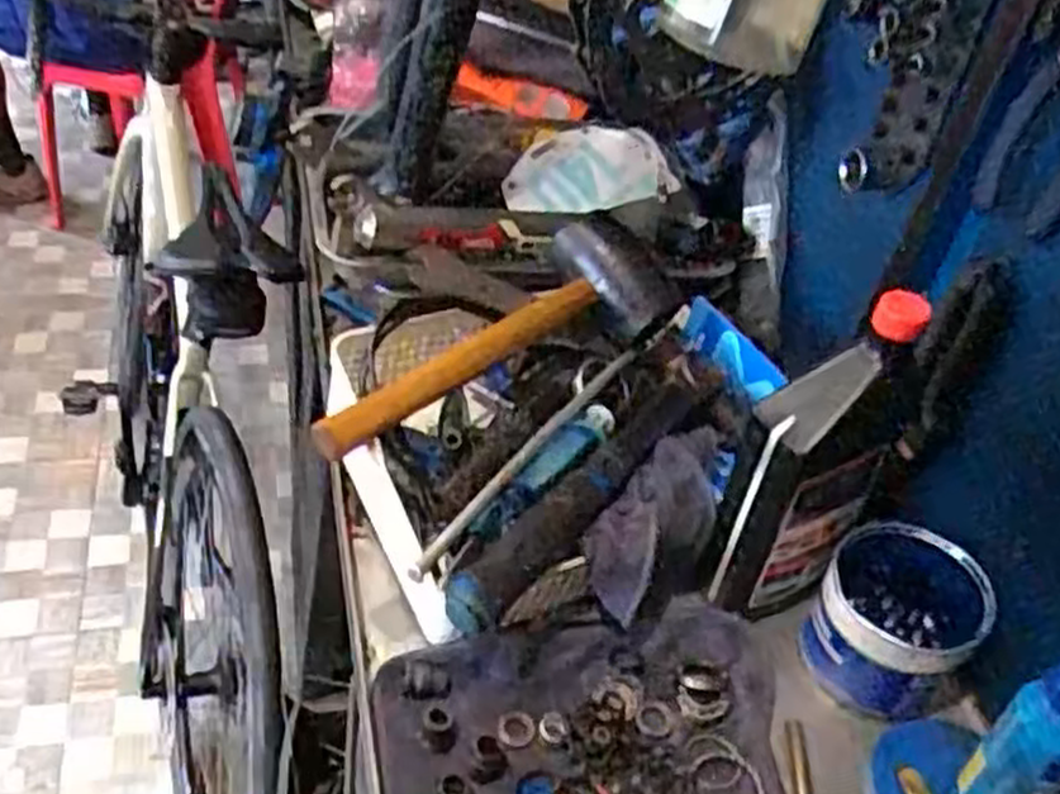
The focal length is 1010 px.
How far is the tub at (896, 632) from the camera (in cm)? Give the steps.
Endpoints: (939, 534), (851, 710)
True size ≈ 13.5 cm
Apparent size = sqrt((939 - 851)^2 + (710 - 534)^2) = 197 px
Distance from the camera = focal length * true size / apparent size = 1010 * 13.5 / 197 = 69.2 cm
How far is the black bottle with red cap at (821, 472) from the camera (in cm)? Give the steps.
Endpoints: (890, 289), (754, 618)
True size ≈ 23.5 cm
Apparent size = sqrt((890 - 754)^2 + (618 - 289)^2) = 356 px
Distance from the camera = focal length * true size / apparent size = 1010 * 23.5 / 356 = 66.7 cm
